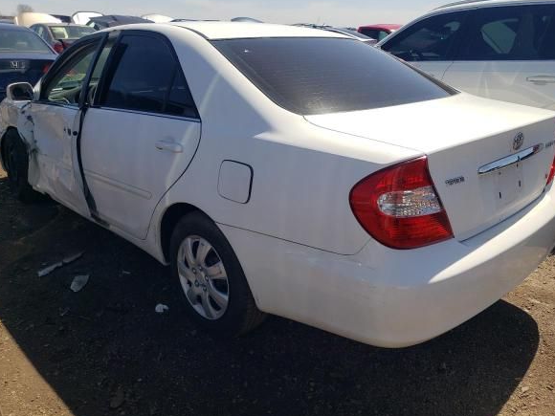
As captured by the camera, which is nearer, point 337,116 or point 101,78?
point 337,116

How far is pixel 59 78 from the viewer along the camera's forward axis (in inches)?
153

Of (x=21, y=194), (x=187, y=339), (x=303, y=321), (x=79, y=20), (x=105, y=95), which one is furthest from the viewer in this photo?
(x=79, y=20)

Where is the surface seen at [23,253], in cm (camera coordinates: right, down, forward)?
(-187, 34, 366)

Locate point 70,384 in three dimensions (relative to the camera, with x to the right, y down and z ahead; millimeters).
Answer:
(-983, 841, 2344)

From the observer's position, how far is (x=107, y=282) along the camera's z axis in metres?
3.25

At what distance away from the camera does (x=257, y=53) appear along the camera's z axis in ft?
8.44

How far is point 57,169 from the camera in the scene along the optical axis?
12.1ft

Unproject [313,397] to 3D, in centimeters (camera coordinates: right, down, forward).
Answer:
(16, 86, 224)

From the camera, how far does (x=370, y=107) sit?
91.1 inches

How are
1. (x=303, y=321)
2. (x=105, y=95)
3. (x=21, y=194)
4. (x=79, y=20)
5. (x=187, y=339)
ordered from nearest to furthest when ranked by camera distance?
1. (x=303, y=321)
2. (x=187, y=339)
3. (x=105, y=95)
4. (x=21, y=194)
5. (x=79, y=20)

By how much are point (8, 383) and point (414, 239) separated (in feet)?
6.59

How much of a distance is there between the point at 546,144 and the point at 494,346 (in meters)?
1.04

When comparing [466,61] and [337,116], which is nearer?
[337,116]

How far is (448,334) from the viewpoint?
262 cm

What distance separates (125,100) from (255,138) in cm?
125

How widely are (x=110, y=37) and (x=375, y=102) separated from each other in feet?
6.17

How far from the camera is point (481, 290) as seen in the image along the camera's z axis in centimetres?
196

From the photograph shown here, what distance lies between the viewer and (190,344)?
8.59 ft

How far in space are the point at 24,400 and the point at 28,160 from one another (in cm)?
267

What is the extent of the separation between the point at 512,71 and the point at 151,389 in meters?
3.80

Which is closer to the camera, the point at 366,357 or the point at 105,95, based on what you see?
the point at 366,357

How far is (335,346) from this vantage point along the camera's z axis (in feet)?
8.44
